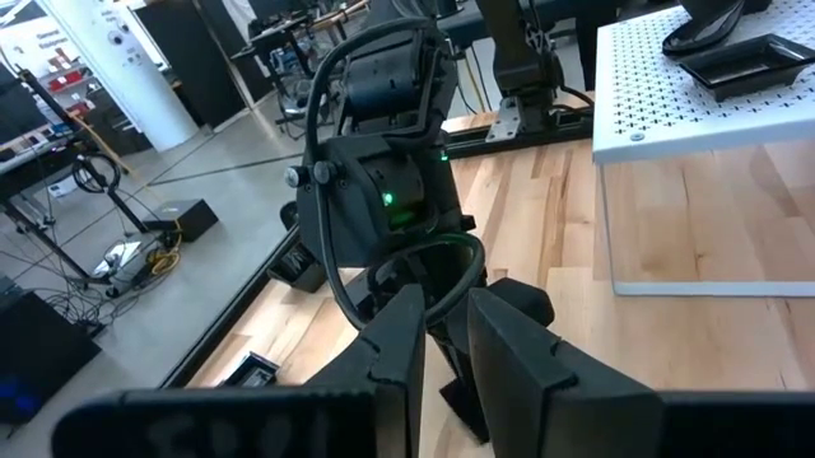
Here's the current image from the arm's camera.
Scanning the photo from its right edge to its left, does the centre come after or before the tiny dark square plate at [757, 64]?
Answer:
After.
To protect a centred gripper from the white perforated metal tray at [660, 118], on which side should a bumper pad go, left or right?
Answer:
Right.
